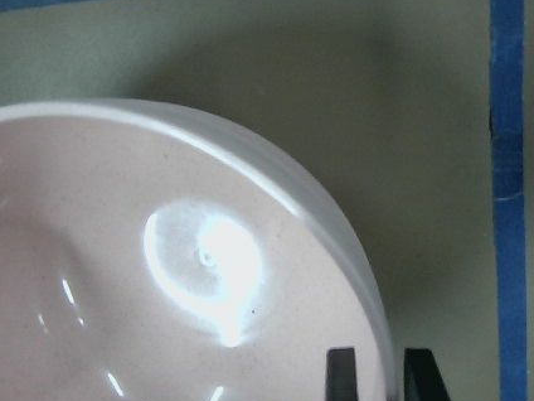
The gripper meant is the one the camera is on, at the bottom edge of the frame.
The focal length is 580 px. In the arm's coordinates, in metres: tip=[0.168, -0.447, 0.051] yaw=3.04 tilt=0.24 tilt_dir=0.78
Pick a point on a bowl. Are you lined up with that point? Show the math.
Bowl: at (149, 281)
Spot straight below the gripper: (379, 390)
Error right in the picture ≈ -0.083 m
Error up in the picture ≈ 0.011 m
Picture right, in the arm's axes = (cos(yaw), sin(yaw)) = (cos(3.04), sin(3.04)) = (-0.995, 0.101)
Picture up, in the arm's axes = (-sin(yaw), cos(yaw)) = (-0.101, -0.995)
Move = error right * picture right + error up * picture up = -0.083 * (-0.995, 0.101) + 0.011 * (-0.101, -0.995) = (0.081, -0.019) m
New position = tip + move = (0.168, -0.447) + (0.081, -0.019) = (0.249, -0.466) m
Length of the move = sqrt(0.081^2 + (-0.019)^2) = 0.083 m
Lined up (within 0.02 m)? 0.083 >= 0.02, so no
